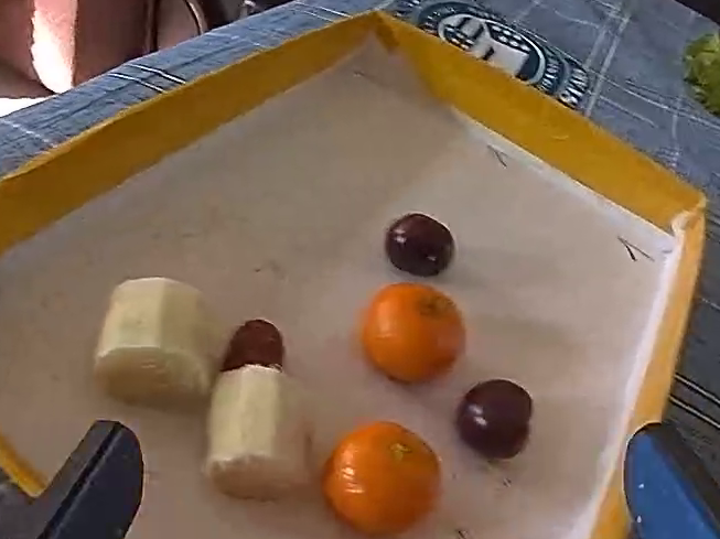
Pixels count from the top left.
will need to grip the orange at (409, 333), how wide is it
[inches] 1.5 in.
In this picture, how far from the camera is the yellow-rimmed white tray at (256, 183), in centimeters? 30.1 cm.
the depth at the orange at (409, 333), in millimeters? 235 mm.
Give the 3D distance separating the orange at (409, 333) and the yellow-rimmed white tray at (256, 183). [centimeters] 11.0 cm.
